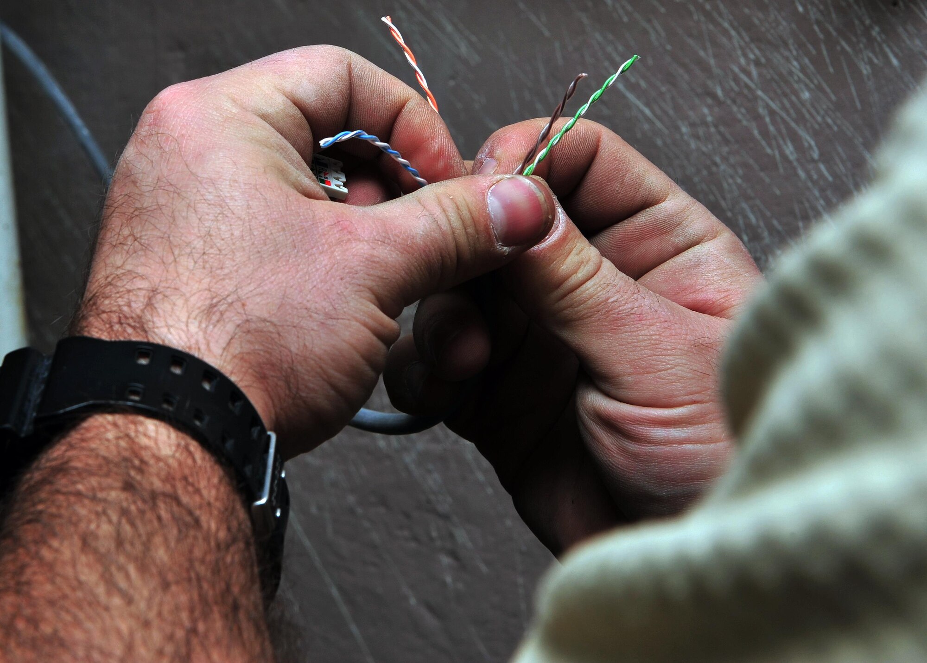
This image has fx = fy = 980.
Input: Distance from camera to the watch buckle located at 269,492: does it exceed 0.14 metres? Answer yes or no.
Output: Yes
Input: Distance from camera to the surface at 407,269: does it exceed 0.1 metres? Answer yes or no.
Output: Yes
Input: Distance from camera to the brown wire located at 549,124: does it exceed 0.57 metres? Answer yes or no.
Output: No
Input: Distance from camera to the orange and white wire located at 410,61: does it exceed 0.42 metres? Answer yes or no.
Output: No
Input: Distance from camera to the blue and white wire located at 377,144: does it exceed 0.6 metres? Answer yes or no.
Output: No
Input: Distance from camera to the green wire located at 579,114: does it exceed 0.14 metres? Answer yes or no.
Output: Yes
